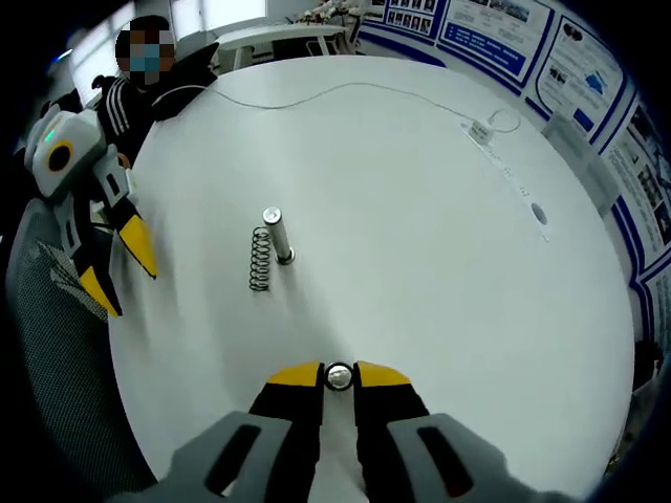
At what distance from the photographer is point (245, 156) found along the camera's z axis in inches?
9.06

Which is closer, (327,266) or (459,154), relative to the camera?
(327,266)

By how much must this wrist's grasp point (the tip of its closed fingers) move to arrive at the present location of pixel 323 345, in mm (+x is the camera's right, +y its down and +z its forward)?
(-16, 2, 26)

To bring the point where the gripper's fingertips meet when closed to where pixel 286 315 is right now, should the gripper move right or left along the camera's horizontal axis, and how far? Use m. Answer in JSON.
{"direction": "left", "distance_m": 0.044}

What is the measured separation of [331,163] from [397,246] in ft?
0.39

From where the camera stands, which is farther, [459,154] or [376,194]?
[459,154]

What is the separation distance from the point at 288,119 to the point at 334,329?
0.934ft

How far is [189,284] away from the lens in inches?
6.34

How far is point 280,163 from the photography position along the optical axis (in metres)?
0.23

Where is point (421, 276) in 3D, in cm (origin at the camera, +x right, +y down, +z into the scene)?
(7.1, 1.5, 18.1)

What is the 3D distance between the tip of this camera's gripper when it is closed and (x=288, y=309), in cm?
6.0

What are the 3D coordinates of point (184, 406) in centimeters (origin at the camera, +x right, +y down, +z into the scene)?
(-12.8, 12.1, 11.6)

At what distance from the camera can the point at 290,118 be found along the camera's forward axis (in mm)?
270

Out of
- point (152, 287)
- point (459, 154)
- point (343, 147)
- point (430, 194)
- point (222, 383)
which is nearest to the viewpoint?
point (222, 383)

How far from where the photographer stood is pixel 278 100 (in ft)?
0.99

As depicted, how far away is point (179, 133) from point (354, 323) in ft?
1.32

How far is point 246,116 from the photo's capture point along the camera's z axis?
0.899 ft

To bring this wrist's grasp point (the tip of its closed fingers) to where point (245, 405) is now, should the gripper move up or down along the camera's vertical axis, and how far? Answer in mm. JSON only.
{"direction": "down", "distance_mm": 47}

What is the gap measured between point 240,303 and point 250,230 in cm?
6.7

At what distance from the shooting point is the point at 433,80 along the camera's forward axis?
1.452ft

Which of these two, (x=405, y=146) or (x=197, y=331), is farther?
(x=405, y=146)

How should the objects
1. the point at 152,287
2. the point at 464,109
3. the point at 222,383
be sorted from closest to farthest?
the point at 222,383, the point at 152,287, the point at 464,109

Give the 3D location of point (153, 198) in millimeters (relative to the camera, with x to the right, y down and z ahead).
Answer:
(-236, -76, 199)

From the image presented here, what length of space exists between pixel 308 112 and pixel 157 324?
0.33 meters

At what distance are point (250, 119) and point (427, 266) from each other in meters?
0.32

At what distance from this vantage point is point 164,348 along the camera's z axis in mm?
134

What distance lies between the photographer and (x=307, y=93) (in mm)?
314
